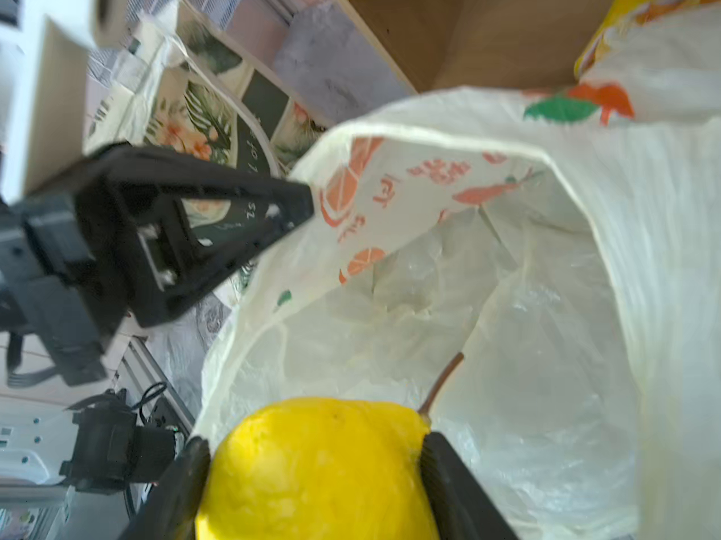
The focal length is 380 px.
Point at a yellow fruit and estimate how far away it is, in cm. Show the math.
Location: (315, 511)
Opposite edges: (204, 492), (425, 492)
Size in the image = 425 − 204 = 221 px
Physical size ≈ 4.6 cm
Distance from the camera = focal length × physical size ÷ size in the image = 380 × 4.6 ÷ 221 = 7.9 cm
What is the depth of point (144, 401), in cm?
61.6
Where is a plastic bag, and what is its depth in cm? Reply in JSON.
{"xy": [463, 147], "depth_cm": 12.8}
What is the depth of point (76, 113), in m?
0.145
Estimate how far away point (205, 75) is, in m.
0.387
